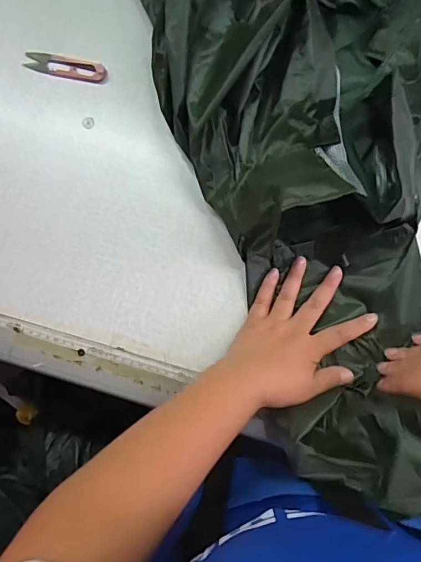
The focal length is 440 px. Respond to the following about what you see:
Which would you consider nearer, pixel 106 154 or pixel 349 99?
pixel 349 99

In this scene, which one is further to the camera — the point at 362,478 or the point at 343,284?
the point at 343,284

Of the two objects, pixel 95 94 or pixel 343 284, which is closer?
pixel 343 284

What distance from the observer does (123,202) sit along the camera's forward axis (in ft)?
1.653

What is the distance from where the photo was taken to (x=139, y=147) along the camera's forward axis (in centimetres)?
50.6

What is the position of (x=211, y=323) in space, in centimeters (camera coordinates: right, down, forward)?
(0.1, 4.6, 47.2)

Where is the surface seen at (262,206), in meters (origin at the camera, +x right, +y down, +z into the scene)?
(0.050, -0.071, 0.417)

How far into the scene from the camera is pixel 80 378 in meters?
0.483

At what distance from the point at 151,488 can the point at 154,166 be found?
33.5 cm

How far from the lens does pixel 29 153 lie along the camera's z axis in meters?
0.525

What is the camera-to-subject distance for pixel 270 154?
452 millimetres

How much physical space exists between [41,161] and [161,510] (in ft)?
1.326

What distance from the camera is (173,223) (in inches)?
19.38

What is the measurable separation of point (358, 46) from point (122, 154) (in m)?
0.285

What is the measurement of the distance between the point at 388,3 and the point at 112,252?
414mm

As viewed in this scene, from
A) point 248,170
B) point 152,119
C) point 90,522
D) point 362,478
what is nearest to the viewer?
point 90,522

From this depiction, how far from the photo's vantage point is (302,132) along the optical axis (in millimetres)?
451

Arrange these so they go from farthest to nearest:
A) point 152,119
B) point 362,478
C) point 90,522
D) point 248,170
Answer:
point 152,119 > point 248,170 > point 362,478 > point 90,522

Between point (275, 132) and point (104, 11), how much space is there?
273 millimetres

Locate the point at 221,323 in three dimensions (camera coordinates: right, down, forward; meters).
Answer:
(0.012, 0.045, 0.472)

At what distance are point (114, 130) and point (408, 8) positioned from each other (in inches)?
13.30

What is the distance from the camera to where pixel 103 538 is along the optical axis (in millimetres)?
285

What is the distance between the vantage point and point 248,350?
0.410 meters
